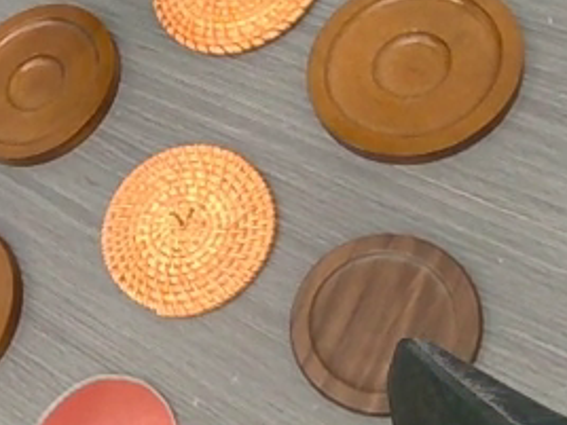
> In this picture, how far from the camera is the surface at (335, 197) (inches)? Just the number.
19.1
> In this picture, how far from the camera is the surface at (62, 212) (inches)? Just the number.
20.6
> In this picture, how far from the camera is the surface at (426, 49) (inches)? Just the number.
19.7
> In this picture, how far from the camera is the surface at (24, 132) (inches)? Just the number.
21.4
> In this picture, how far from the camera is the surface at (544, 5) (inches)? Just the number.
19.7
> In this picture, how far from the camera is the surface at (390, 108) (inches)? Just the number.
19.2
